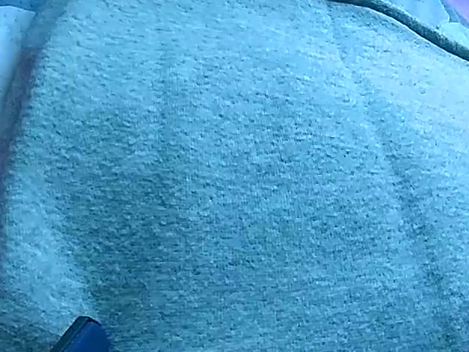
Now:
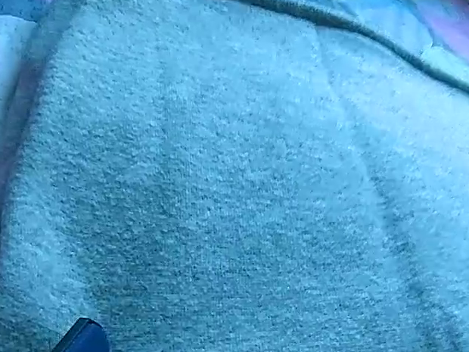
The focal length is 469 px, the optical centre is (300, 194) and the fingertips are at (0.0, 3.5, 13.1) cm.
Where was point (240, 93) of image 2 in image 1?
[245, 72]
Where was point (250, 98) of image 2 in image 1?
[257, 76]
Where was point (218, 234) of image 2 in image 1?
[221, 223]
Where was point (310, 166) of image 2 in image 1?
[320, 146]
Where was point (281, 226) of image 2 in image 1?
[289, 212]
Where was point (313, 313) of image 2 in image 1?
[321, 307]
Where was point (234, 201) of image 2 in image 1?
[239, 188]
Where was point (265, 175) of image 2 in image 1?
[271, 157]
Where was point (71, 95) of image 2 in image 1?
[64, 85]
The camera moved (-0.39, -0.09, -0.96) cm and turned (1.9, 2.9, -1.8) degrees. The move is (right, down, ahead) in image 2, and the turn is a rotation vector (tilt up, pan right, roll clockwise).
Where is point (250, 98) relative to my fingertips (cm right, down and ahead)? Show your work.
Match in image 1: (257, 76)
Lens distortion: small
Corrected for the turn = (257, 76) rotated by (-1.9, -2.9, 1.8) degrees = (237, 90)
Shift in x = 237 − 250 = -13 px
Pixels from centre = 237 − 300 = -63 px
Depth = (focal length × move right − pixels from centre × move ahead) / shift = (469 × (-0.39) − (-63) × (-0.96)) / (-13) = (-182.91 − 60.48) / (-13) = -243.39 / (-13) = 18.7 cm
Right of the camera = (x − centre x) × depth / focal length = (250 − 300) × 18.7 / 469 = -2.0 cm
Down from the camera = (y − centre y) × depth / focal length = (98 − 194) × 18.7 / 469 = -3.8 cm
From the fingertips = (right, down, depth) − fingertips = (-2.0, -3.8, 18.7) − (0.0, 3.5, 13.1) = (-2.0, -7.3, 5.6) cm
Would the fingertips close on that exact spot? no
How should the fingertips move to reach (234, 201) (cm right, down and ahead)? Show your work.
Match in image 1: (239, 188)
Lens distortion: small
Corrected for the turn = (239, 188) rotated by (-1.9, -2.9, 1.8) degrees = (215, 201)
Shift in x = 215 − 234 = -19 px
Pixels from centre = 215 − 300 = -85 px
Depth = (focal length × move right − pixels from centre × move ahead) / shift = (469 × (-0.39) − (-85) × (-0.96)) / (-19) = (-182.91 − 81.6) / (-19) = -264.51 / (-19) = 13.9 cm
Right of the camera = (x − centre x) × depth / focal length = (234 − 300) × 13.9 / 469 = -2.0 cm
Down from the camera = (y − centre y) × depth / focal length = (201 − 194) × 13.9 / 469 = 0.2 cm
From the fingertips = (right, down, depth) − fingertips = (-2.0, 0.2, 13.9) − (0.0, 3.5, 13.1) = (-2.0, -3.3, 0.8) cm
Would the fingertips close on that exact spot? no
